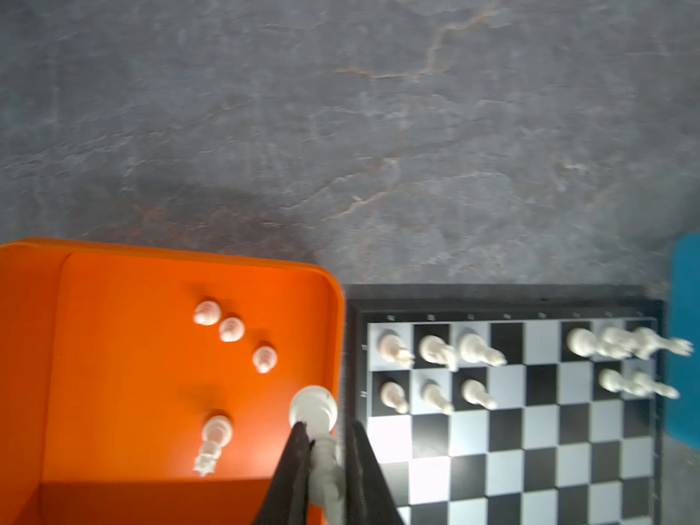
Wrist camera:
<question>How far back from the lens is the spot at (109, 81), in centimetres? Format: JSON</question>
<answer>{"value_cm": 19.0}</answer>
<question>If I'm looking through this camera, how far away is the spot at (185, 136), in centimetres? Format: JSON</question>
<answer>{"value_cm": 20.1}</answer>
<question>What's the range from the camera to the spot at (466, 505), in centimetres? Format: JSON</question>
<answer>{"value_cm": 23.0}</answer>
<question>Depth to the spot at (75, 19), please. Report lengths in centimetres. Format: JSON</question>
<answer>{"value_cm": 18.6}</answer>
